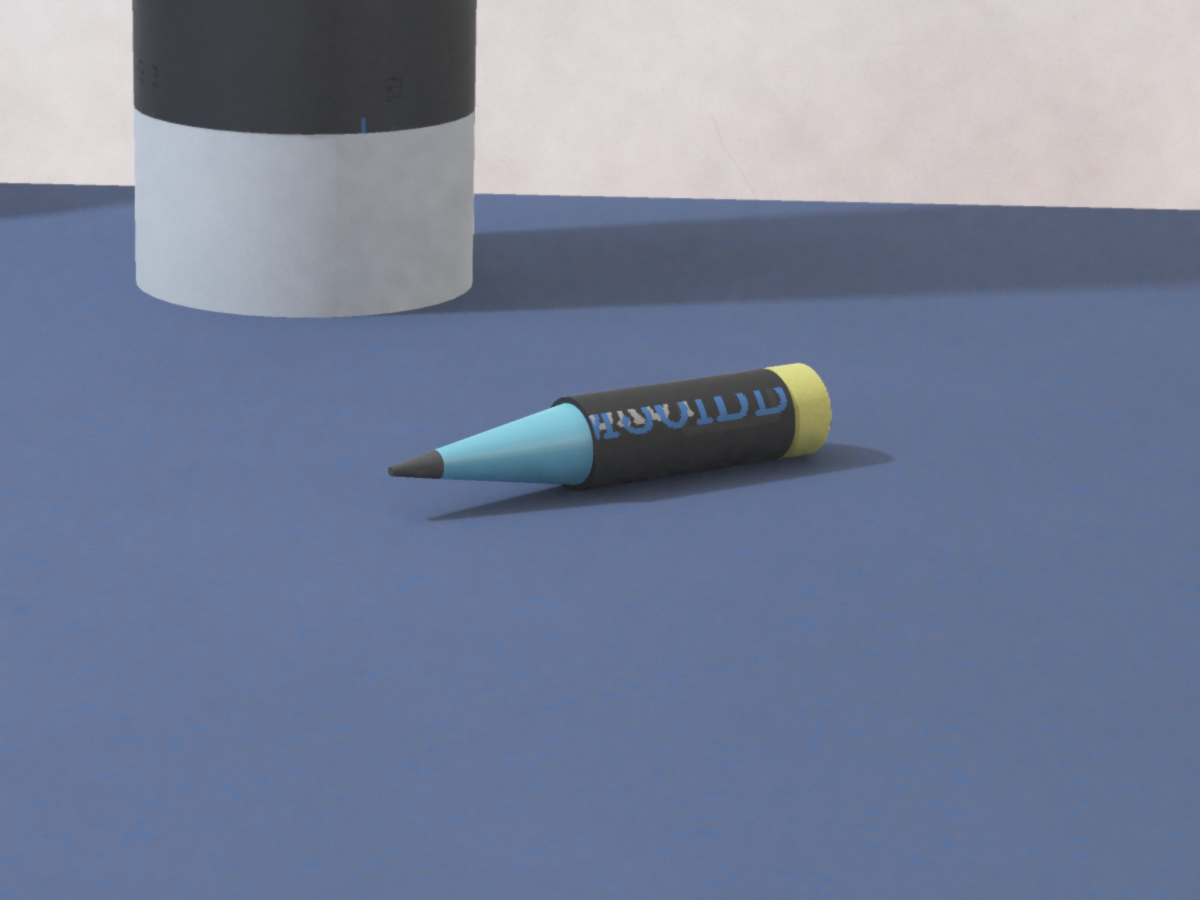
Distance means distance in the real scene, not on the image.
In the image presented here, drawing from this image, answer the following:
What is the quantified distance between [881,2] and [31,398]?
44.9cm

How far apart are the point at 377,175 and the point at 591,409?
0.486ft

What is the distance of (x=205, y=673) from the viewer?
0.529m

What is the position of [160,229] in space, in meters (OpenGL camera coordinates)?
(-0.096, 0.048, -0.768)

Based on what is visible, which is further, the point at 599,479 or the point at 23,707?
the point at 599,479

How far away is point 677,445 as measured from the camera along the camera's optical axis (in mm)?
632

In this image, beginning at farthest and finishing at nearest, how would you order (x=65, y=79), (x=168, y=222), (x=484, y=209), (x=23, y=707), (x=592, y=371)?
1. (x=65, y=79)
2. (x=484, y=209)
3. (x=168, y=222)
4. (x=592, y=371)
5. (x=23, y=707)

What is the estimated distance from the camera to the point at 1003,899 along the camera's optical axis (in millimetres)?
451

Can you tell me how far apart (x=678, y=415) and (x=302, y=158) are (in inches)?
5.96

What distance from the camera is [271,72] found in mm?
745

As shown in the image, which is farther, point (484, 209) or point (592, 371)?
point (484, 209)

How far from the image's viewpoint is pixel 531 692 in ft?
1.720

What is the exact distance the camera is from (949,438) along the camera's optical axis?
67.3 cm

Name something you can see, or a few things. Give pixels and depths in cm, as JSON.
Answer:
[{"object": "marker", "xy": [645, 432], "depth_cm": 62.8}]

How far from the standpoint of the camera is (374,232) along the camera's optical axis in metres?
0.758

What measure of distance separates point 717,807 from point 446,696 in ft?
0.192

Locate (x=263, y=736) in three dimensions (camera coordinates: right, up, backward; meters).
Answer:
(-0.048, -0.041, -0.503)

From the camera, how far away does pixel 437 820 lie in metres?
0.473
